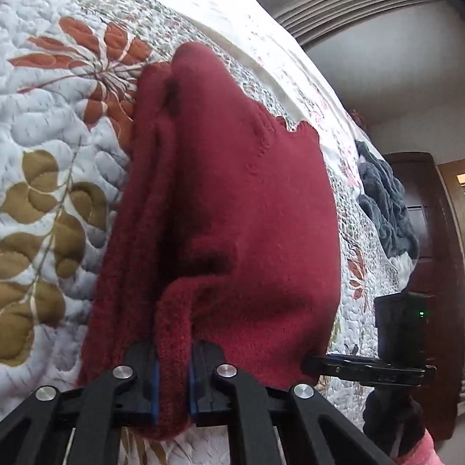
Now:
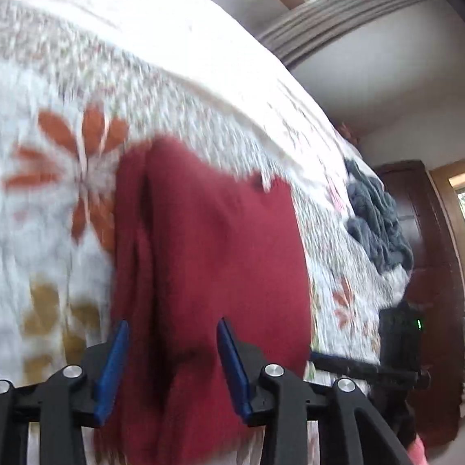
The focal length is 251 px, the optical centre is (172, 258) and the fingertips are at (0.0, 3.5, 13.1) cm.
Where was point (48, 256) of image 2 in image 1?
[52, 136]
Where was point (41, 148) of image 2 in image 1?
[59, 41]
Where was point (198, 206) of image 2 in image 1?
[230, 119]
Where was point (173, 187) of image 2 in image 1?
[205, 92]
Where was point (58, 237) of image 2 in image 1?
[68, 119]
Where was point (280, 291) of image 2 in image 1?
[310, 235]
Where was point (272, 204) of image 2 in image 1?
[301, 146]
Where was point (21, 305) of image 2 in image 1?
[7, 179]
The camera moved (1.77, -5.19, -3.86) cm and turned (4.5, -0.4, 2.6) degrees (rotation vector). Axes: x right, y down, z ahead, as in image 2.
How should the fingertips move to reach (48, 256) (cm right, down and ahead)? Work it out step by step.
Same point in image 1: (52, 136)
Lens distortion: too large to triangulate
Depth by eye ≈ 15.0 cm
Right of the camera ≈ -8.1 cm
Down from the camera ≈ -0.2 cm
From the fingertips = (right, down, depth) - fingertips = (-8.1, -0.2, 15.0) - (0.0, 3.5, 13.1) = (-8.1, -3.7, 1.9) cm
Would the fingertips close on that exact spot? no
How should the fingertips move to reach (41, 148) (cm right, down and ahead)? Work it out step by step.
Same point in image 1: (59, 41)
Lens distortion: too large to triangulate
Depth by eye ≈ 16.2 cm
Right of the camera ≈ -10.2 cm
Down from the camera ≈ -8.5 cm
From the fingertips = (right, down, depth) - fingertips = (-10.2, -8.5, 16.2) - (0.0, 3.5, 13.1) = (-10.2, -12.0, 3.1) cm
Would the fingertips close on that exact spot? no
